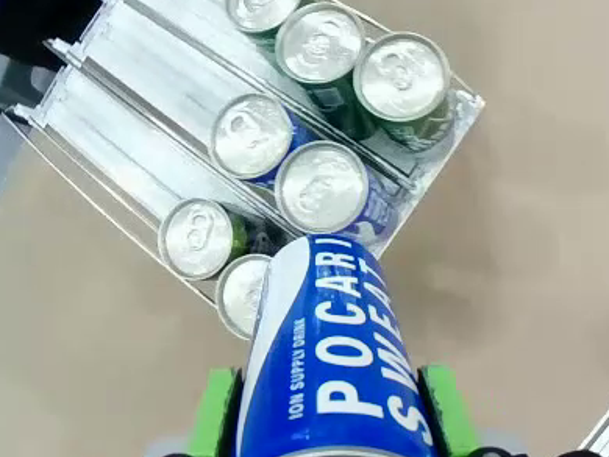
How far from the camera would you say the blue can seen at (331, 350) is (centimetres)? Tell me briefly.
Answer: Roughly 13.8cm from the viewpoint.
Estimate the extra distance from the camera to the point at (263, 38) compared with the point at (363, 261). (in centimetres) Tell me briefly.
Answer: It's 12.8cm farther away.
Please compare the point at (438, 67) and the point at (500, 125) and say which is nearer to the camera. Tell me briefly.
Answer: The closer one is the point at (438, 67).
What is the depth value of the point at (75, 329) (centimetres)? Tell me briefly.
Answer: Estimated at 51.8cm.
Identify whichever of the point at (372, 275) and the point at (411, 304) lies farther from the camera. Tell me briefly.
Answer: It would be the point at (411, 304).
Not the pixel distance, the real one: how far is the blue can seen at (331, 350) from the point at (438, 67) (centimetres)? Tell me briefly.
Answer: Around 20.5cm, point to point.
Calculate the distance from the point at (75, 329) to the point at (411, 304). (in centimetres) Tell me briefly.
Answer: Estimated: 32.4cm.
